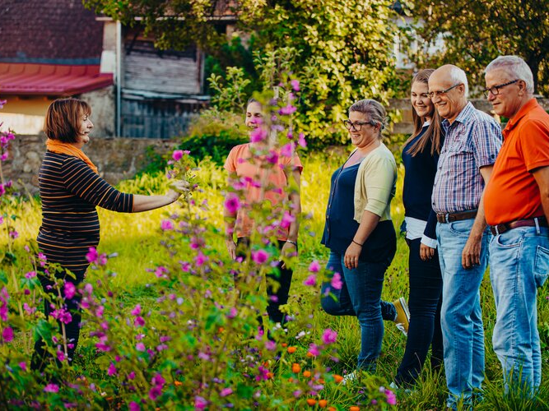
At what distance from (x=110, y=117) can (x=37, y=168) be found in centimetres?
611

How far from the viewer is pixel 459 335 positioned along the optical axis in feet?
10.6

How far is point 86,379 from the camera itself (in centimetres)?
251

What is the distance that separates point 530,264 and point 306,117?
24.7 ft

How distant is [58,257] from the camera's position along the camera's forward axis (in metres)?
3.51

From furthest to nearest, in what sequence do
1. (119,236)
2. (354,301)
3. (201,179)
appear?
(119,236)
(354,301)
(201,179)

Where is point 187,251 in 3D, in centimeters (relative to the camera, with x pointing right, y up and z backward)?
(-31, -17, -228)

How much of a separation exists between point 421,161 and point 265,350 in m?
1.77

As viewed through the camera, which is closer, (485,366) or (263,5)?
(485,366)

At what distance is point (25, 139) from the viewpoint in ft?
39.5

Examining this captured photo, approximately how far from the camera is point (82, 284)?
94.2 inches

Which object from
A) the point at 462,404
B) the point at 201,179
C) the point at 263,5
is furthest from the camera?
the point at 263,5

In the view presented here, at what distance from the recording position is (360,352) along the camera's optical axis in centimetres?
394

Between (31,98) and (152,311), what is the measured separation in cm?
1640

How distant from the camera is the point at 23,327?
2373 millimetres

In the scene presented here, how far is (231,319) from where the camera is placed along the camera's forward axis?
2061 millimetres

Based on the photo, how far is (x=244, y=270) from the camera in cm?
224

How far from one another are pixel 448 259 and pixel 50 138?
226 cm

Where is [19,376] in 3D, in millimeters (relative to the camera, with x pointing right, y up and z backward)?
(-885, -595, -2231)

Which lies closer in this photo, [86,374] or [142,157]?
[86,374]

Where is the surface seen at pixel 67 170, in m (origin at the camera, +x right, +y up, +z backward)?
(-1.12, 0.19, -3.46)

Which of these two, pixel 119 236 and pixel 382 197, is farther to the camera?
pixel 119 236

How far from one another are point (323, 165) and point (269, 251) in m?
7.76
